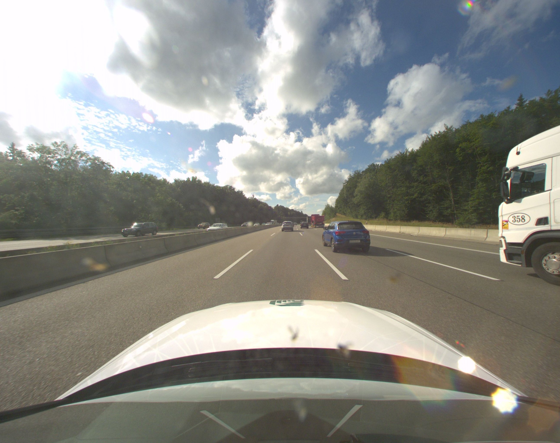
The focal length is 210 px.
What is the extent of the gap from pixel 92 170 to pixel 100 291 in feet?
144

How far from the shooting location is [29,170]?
30026mm

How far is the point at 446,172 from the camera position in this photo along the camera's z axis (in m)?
47.8

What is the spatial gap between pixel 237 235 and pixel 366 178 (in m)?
62.5

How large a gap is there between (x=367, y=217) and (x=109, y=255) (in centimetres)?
8004

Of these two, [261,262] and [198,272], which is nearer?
[198,272]

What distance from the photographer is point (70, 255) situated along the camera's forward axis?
6.19 metres

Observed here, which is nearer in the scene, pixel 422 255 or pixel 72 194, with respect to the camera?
pixel 422 255

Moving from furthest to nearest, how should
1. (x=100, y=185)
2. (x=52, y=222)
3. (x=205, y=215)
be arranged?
(x=205, y=215) → (x=100, y=185) → (x=52, y=222)

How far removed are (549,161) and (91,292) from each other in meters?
11.0

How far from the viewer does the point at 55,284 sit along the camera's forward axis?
18.1ft

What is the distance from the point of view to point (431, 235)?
60.0 ft

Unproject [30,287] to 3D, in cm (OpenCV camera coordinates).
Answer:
(-612, 160, 505)

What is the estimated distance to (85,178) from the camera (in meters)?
36.2

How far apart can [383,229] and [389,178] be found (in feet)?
146

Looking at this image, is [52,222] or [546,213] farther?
[52,222]

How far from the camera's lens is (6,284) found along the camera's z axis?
15.4ft

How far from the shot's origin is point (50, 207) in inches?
1168

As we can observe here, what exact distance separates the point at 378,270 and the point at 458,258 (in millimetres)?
4178

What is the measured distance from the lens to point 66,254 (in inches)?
240

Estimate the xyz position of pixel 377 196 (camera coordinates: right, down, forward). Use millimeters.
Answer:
(33401, -8278, 74342)

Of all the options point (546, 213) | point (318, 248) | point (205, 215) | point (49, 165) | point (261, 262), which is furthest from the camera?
point (205, 215)

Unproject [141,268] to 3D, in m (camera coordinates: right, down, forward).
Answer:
(-4.93, 1.64, 7.26)
